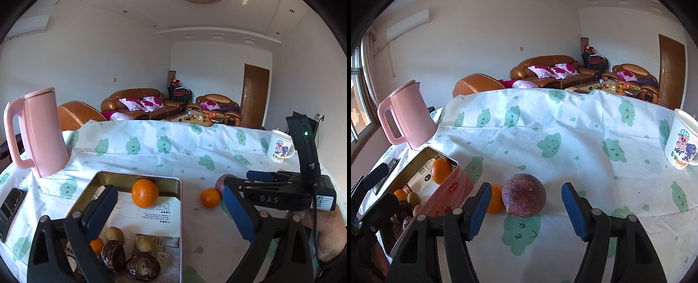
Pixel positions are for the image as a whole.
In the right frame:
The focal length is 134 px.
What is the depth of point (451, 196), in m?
0.16
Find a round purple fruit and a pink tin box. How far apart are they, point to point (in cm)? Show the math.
Round purple fruit: pixel (523, 198), depth ≈ 12.6 cm
Pink tin box: pixel (453, 185), depth ≈ 15.9 cm
Gap across the image ≈ 9.8 cm
Depth gap = 15.9 − 12.6 = 3.3 cm
Distance = √(gap across the image² + depth gap²) = √(9.8² + 3.3²) = 10.3 cm
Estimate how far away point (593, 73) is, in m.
2.56
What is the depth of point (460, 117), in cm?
38.3
